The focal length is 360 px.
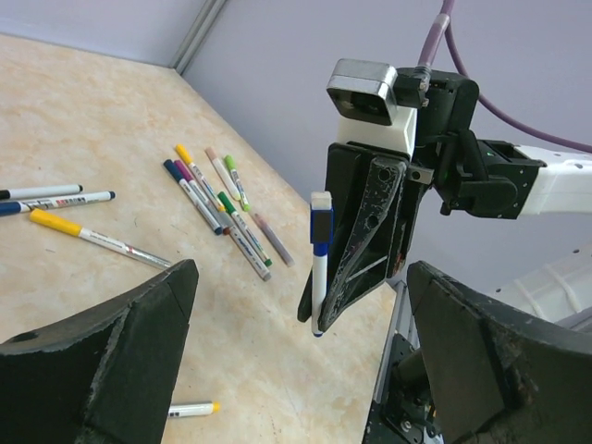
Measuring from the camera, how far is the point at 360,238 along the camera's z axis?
0.815 feet

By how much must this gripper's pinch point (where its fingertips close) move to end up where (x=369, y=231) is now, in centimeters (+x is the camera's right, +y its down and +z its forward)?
(4.6, -1.3, 9.8)

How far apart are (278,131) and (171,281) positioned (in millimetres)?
743

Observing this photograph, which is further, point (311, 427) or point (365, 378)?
point (365, 378)

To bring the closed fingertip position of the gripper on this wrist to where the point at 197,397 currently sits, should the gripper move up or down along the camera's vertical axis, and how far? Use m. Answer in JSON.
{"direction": "down", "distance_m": 0.136}

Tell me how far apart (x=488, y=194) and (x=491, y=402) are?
10.90 inches

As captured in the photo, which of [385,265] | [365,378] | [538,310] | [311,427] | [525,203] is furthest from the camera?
[365,378]

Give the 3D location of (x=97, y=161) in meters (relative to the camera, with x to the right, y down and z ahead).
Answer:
(-0.250, -0.075, 0.441)

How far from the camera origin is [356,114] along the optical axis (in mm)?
243

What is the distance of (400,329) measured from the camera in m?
0.663

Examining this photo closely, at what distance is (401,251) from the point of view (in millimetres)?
287

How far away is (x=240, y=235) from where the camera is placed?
20.38 inches

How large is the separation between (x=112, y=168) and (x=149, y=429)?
41.7 cm

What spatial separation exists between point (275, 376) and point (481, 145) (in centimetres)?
31.8

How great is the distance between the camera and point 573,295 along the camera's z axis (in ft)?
1.363

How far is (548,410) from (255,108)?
0.835m

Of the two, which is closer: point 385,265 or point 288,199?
point 385,265

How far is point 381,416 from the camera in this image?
0.455 meters

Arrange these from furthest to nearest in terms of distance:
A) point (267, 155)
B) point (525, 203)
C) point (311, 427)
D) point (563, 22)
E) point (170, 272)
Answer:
1. point (267, 155)
2. point (563, 22)
3. point (311, 427)
4. point (525, 203)
5. point (170, 272)

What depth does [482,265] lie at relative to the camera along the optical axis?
0.761m

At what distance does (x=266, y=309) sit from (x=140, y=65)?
0.566 meters

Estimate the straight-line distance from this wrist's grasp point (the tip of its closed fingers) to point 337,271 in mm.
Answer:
102

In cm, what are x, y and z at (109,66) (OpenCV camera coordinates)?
(-33.5, -27.4, 62.6)

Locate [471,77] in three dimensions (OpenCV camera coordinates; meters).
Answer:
(0.323, -0.275, 0.678)

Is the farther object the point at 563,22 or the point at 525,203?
the point at 563,22

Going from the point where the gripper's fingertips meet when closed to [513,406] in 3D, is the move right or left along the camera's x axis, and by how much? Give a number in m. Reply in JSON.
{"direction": "right", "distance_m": 0.043}

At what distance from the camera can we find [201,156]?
24.47 inches
